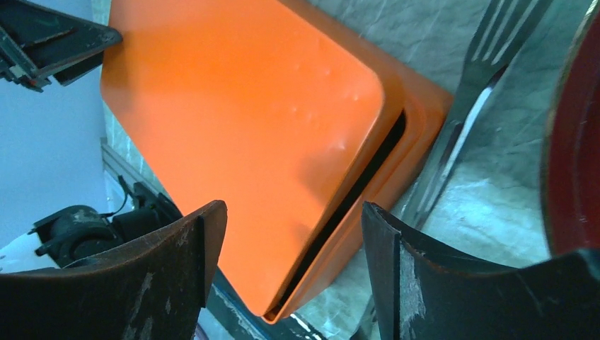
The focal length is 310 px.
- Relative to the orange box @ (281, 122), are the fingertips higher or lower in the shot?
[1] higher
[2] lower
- [2] lower
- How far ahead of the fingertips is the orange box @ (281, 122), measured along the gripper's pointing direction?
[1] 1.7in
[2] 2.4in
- [1] 1.7in
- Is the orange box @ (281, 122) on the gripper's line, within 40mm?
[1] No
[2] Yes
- [2] Yes
